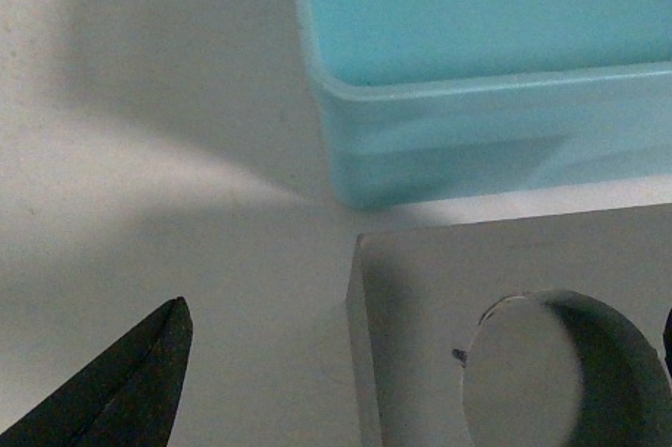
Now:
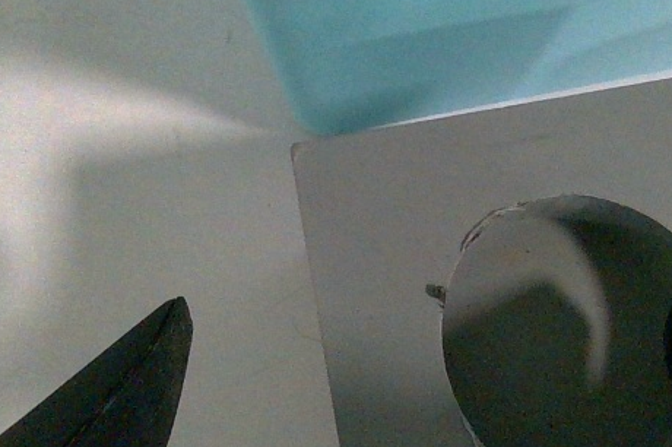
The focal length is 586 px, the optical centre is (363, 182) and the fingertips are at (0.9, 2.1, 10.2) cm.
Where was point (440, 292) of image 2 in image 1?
[463, 356]
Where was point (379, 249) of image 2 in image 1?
[419, 319]
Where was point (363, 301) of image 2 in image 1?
[405, 358]
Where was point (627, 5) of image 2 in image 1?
[615, 135]
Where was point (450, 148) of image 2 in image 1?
[475, 248]
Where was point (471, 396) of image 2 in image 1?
[480, 437]
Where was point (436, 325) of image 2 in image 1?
[458, 380]
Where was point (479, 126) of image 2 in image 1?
[497, 233]
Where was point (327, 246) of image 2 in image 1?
[379, 315]
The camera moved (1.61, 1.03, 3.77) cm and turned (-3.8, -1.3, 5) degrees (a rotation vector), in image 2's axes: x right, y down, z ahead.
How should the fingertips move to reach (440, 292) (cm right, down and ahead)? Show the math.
Same point in image 1: (463, 356)
Lens distortion: small
With the camera's turn undone = (463, 356) rotated by (3.8, 1.3, -5) degrees = (488, 305)
Disparity in x = 488 - 440 = 48 px
Pixels from centre = 488 - 363 = 125 px
Depth = (focal length * move right - pixels from centre * move ahead) / disparity = (586 * 1.61 - 125 * 3.77) / 48 = (943.46 - 471.25) / 48 = 472.21 / 48 = 9.8 cm
Right of the camera = (x - centre x) * depth / focal length = (440 - 363) * 9.8 / 586 = 1.3 cm
Down from the camera = (y - centre y) * depth / focal length = (292 - 182) * 9.8 / 586 = 1.8 cm
Offset = (right, down, depth) - fingertips = (1.3, 1.8, 9.8) - (0.9, 2.1, 10.2) = (0.4, -0.3, -0.4) cm
Between the fingers? yes
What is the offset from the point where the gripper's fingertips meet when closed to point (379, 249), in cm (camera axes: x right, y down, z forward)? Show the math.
Same point in image 1: (419, 319)
Lens distortion: small
With the camera's turn undone = (419, 319) rotated by (3.8, 1.3, -5) degrees = (442, 273)
Disparity in x = 442 - 379 = 63 px
Pixels from centre = 442 - 363 = 79 px
Depth = (focal length * move right - pixels from centre * move ahead) / disparity = (586 * 1.61 - 79 * 3.77) / 63 = (943.46 - 297.83) / 63 = 645.63 / 63 = 10.2 cm
Right of the camera = (x - centre x) * depth / focal length = (379 - 363) * 10.2 / 586 = 0.3 cm
Down from the camera = (y - centre y) * depth / focal length = (249 - 182) * 10.2 / 586 = 1.2 cm
Offset = (right, down, depth) - fingertips = (0.3, 1.2, 10.2) - (0.9, 2.1, 10.2) = (-0.6, -0.9, 0.0) cm
Between the fingers? maybe
